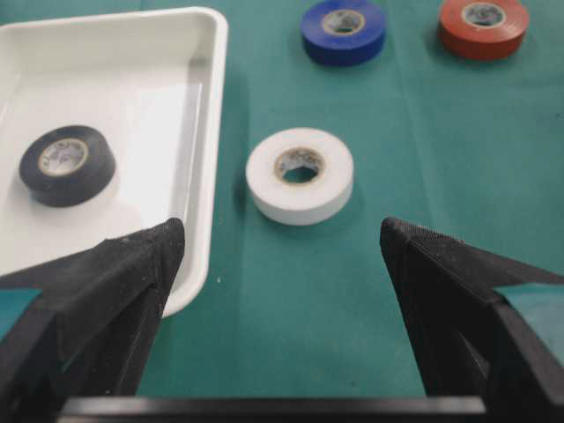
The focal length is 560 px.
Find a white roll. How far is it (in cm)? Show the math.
Location: (330, 181)
Endpoints: (246, 176), (352, 176)
Apparent size = 352 - 246 = 106 px
Physical size ≈ 7.4 cm
Depth = focal length * physical size / apparent size = 560 * 7.4 / 106 = 39.1 cm
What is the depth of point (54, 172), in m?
0.414
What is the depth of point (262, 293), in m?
0.361
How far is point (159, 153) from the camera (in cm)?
44.2
